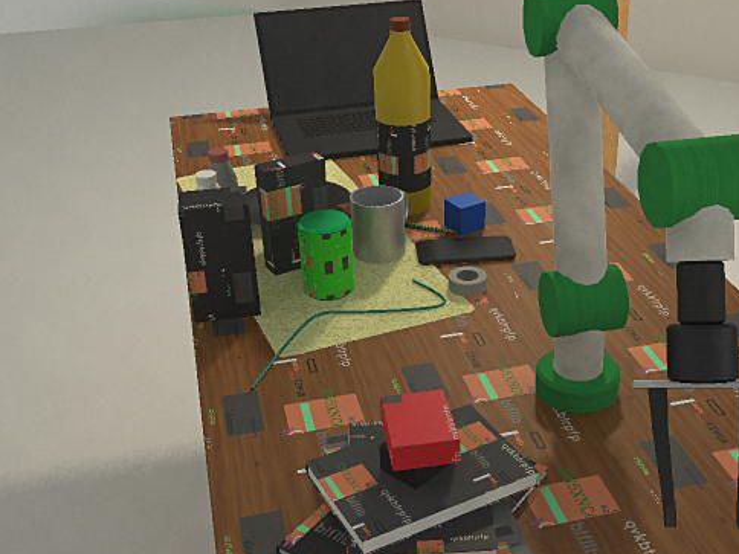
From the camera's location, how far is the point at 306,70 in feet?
6.79

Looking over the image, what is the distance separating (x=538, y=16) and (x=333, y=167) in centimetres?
83.8

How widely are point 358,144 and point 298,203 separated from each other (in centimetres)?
48.6

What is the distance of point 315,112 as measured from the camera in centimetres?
206.6

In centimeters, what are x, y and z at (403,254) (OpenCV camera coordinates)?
(5.3, -3.5, 151.1)

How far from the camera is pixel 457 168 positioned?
5.917 ft

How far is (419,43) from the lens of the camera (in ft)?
6.95

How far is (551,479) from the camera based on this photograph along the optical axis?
104.1 centimetres

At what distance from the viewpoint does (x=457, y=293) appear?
1.40m

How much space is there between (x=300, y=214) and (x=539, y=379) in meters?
0.47

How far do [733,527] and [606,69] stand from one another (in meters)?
0.47

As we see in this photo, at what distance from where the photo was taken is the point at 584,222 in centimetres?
107.2

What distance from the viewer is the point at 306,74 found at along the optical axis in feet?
6.79

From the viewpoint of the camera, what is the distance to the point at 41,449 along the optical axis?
2.30 meters

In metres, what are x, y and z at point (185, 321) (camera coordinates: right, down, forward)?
(-0.505, 0.122, 2.773)

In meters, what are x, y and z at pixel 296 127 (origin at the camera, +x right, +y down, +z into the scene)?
(-0.143, -0.297, 1.990)

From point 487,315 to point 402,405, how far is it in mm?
405
